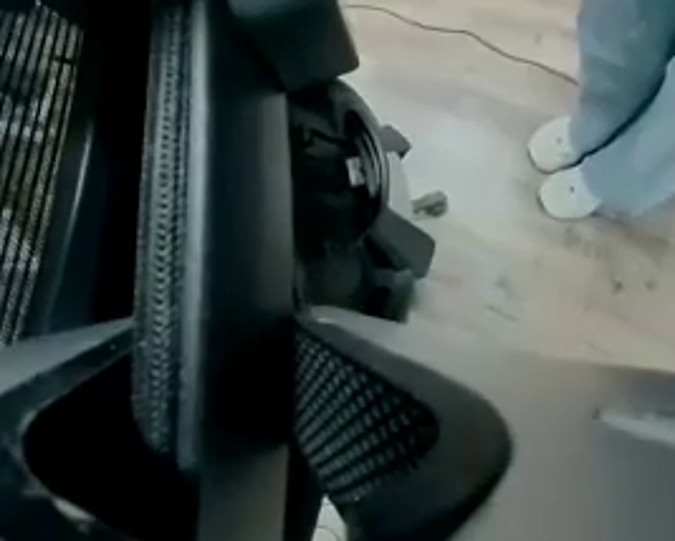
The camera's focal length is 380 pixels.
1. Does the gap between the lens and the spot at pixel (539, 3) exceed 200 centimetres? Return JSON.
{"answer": false}
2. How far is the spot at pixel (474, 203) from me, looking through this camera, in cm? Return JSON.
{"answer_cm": 99.1}
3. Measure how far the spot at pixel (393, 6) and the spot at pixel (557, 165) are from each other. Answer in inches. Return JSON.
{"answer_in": 26.0}
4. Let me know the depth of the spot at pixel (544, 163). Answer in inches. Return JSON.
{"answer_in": 36.9}
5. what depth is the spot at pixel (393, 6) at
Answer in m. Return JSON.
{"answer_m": 1.030}
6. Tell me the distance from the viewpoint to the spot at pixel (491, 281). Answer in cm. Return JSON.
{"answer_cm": 98.0}
